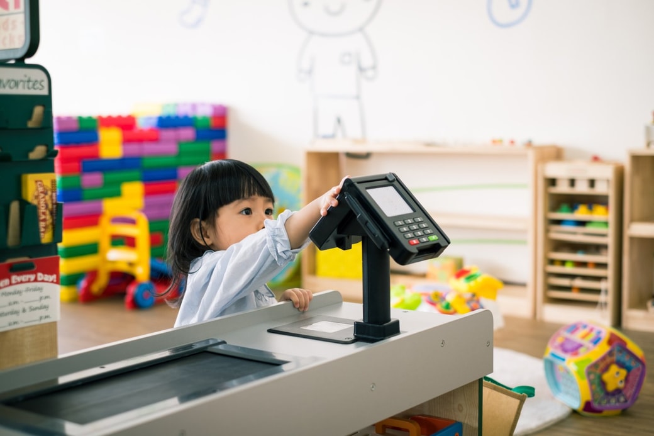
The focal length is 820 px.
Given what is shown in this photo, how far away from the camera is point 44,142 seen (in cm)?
169

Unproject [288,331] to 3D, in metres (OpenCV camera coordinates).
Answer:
(-0.07, 0.20, 1.44)

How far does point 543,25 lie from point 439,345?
3.37 m

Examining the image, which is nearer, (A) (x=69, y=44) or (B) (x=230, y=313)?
(B) (x=230, y=313)

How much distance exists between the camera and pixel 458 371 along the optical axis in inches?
57.6

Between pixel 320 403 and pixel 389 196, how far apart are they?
0.38 m

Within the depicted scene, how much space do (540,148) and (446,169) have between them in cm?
70

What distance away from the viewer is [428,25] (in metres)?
4.73

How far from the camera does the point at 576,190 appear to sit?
4020 mm

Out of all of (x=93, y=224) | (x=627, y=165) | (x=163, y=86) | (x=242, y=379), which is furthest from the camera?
(x=163, y=86)

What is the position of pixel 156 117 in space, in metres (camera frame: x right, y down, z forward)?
(-1.07, -0.63, 5.15)

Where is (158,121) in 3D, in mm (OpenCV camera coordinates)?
(-1052, -606, 5129)

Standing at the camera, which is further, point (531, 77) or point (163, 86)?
point (163, 86)

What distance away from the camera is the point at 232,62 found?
555cm

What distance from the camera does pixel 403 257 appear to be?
4.15ft

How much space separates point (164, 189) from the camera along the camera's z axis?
512 cm

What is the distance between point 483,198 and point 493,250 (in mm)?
300

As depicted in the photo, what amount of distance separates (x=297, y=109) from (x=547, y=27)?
1.68 meters

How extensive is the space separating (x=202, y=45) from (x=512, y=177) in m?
2.41

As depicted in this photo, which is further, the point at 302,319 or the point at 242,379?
the point at 302,319

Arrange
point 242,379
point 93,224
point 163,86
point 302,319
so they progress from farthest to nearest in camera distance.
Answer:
1. point 163,86
2. point 93,224
3. point 302,319
4. point 242,379

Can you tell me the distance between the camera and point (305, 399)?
1.14 m

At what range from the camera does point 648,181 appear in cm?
406
